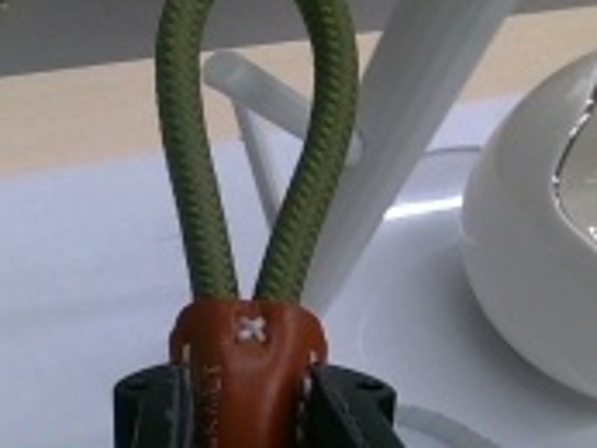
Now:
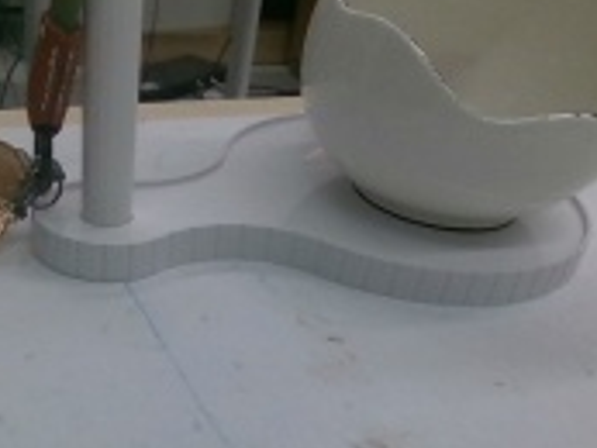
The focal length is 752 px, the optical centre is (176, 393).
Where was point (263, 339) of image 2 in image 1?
out of view
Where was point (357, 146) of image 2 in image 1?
[522, 330]
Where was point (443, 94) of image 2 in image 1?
out of view
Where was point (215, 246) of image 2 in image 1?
hidden
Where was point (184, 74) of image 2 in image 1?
out of view
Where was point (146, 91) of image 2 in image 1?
out of view
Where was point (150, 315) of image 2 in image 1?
out of view
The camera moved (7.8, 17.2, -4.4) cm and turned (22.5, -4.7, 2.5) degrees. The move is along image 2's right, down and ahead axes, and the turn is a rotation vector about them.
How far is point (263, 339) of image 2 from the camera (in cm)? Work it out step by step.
Match in image 1: out of view, so can't triangulate
Depth by eye: about 26.4 cm
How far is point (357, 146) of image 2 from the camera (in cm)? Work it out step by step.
Match in image 1: (522, 330)
Lens distortion: small
Corrected for the turn = (522, 330) rotated by (-22.5, 4.7, -2.5) degrees = (621, 619)
Parallax in y = 619 - 146 = 473 px
Pixels from centre = 619 - 393 = 226 px
Depth = (focal length * move down - pixels from centre * move ahead) / parallax = (752 * 17.2 - 226 * (-4.4)) / 473 = (12934.4 - (-994.4)) / 473 = 13928.8 / 473 = 29.4 cm
